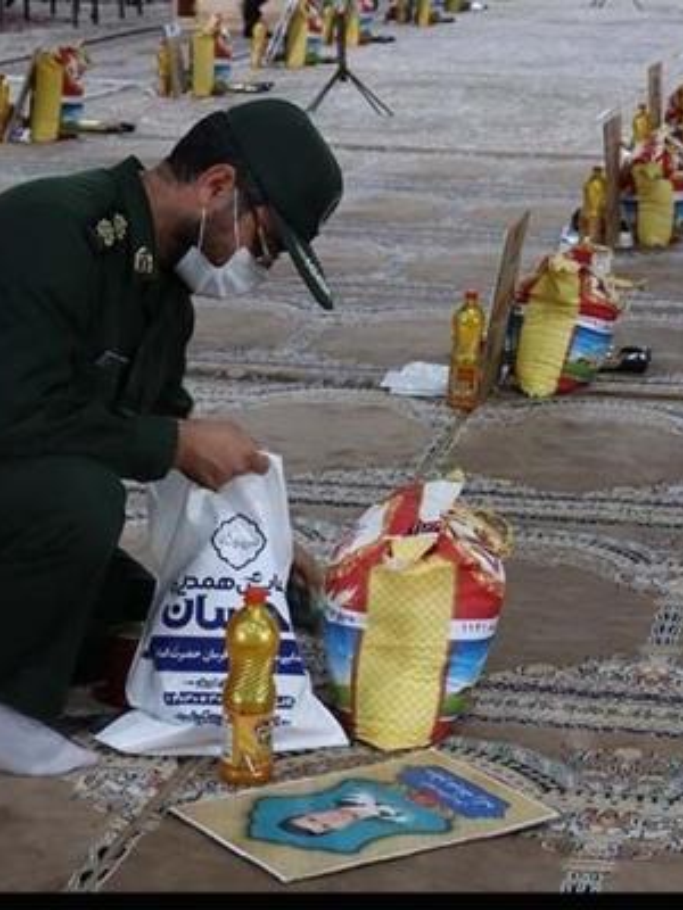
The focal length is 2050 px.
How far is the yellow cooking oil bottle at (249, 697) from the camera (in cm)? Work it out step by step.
Endpoints: (256, 585), (246, 785)
True size ~ 28.0 cm
Apparent size = sqrt((256 - 246)**2 + (785 - 585)**2) = 200 px
Distance = focal length * true size / apparent size = 2050 * 28.0 / 200 = 287.0 cm
